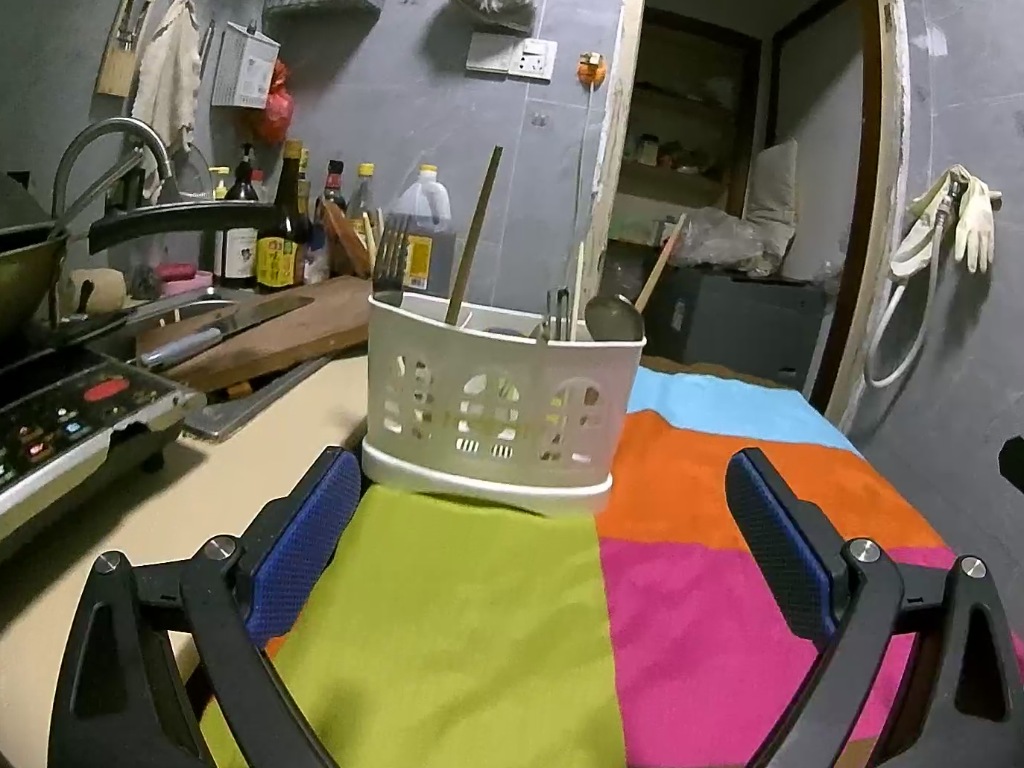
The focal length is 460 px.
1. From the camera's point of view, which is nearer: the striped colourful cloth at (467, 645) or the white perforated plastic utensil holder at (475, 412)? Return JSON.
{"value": "striped colourful cloth"}
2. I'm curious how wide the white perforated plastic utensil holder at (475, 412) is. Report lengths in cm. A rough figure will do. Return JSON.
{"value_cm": 17}
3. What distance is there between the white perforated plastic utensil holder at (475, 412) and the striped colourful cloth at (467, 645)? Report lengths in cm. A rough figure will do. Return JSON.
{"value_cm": 14}
